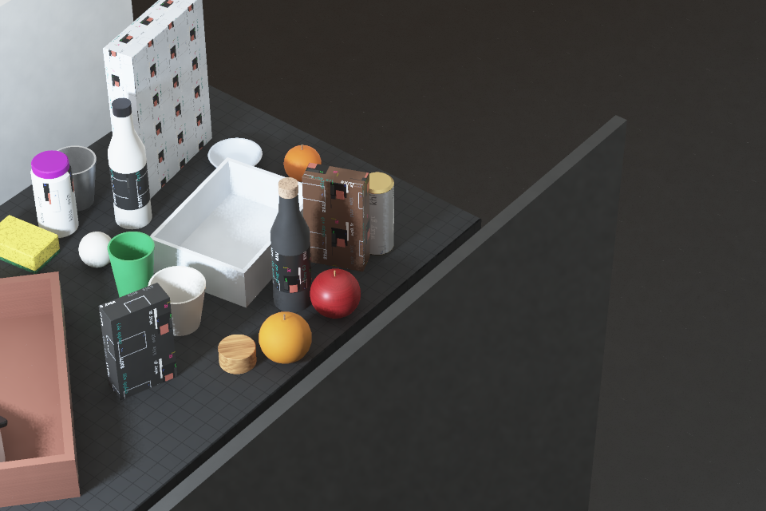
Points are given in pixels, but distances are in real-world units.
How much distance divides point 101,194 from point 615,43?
2.324 m

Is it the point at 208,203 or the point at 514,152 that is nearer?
the point at 208,203

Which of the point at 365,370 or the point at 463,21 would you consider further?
the point at 463,21

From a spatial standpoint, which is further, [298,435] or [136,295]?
[136,295]

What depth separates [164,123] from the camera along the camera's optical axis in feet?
10.567

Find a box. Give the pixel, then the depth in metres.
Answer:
(138, 341), 2.852 metres

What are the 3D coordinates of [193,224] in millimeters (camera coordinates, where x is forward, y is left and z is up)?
(3183, 306, 50)

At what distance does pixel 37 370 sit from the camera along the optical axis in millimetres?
2945

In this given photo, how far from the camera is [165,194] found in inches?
128.70

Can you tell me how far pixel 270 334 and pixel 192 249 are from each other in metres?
0.305

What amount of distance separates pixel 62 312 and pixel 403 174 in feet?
6.450

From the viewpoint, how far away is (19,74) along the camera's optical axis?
3.384 metres

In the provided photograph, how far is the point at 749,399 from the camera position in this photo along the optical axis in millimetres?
4246

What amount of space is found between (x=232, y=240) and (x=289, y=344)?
32.1 cm

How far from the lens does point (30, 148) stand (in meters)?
3.489

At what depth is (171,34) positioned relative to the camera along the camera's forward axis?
3.150 metres

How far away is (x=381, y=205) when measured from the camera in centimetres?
308.0

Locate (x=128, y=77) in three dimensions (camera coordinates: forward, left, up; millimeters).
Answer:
(3093, 400, 280)
